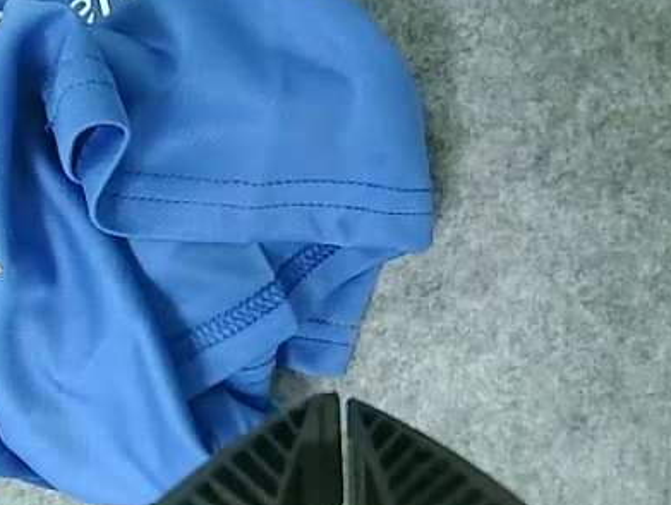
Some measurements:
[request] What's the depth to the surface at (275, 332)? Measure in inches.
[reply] It's roughly 8.9 in from the lens.
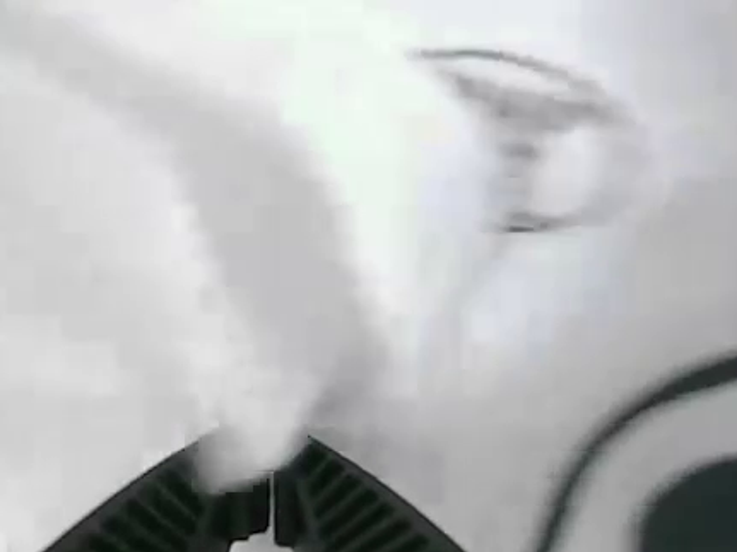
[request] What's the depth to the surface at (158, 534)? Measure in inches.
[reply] It's roughly 3.9 in from the lens.
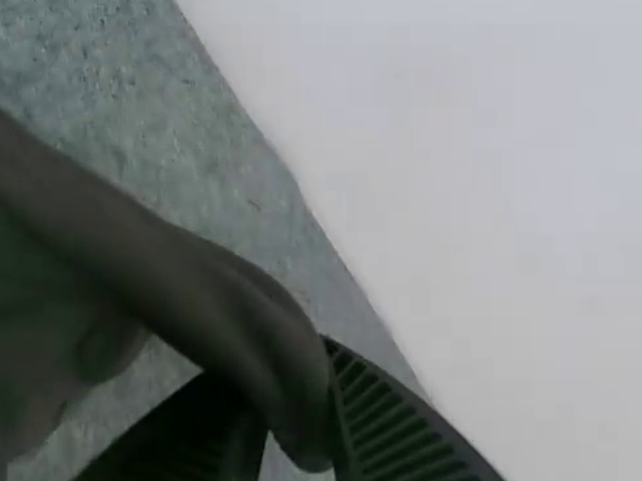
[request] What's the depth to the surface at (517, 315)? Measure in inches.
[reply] It's roughly 16.5 in from the lens.
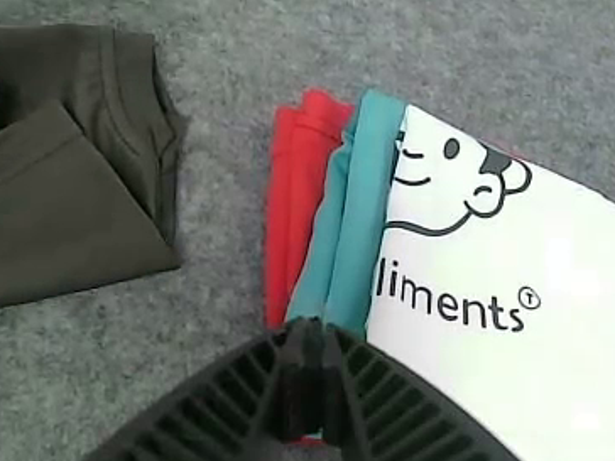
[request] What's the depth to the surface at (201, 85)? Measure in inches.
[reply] It's roughly 15.5 in from the lens.
